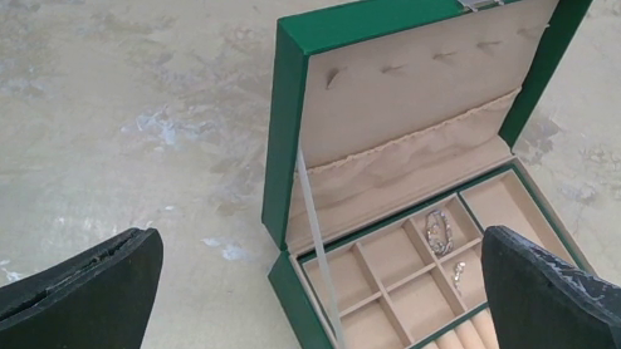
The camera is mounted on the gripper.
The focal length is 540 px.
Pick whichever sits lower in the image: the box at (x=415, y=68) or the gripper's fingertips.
the gripper's fingertips
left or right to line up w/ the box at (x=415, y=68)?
right
